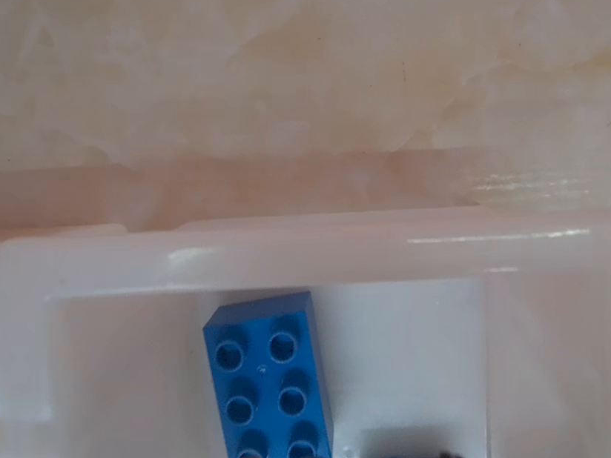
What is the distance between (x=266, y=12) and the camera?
0.523 ft

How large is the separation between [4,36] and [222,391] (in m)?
0.13

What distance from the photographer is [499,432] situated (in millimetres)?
165

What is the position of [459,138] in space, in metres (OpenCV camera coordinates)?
(0.051, -0.028, 0.160)

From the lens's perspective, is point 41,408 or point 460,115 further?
point 460,115

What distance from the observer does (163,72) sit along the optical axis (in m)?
0.17

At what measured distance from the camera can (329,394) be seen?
0.18m

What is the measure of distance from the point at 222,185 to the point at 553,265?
112 mm

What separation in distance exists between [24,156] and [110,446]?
104 mm

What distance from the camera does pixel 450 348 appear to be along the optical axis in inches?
6.68

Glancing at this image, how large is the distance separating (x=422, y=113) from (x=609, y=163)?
64 mm

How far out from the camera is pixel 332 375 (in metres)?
0.17

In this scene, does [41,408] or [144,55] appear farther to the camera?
[144,55]

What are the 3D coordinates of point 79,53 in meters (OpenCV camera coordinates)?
(-0.073, -0.054, 0.168)

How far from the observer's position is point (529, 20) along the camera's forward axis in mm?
152

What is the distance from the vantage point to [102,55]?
16.7 cm

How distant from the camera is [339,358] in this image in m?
0.17

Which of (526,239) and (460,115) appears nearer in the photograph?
(526,239)

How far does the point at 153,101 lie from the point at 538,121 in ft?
0.42

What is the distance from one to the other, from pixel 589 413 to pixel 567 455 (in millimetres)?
15

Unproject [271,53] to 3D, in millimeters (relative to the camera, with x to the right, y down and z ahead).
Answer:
(-10, -54, 161)
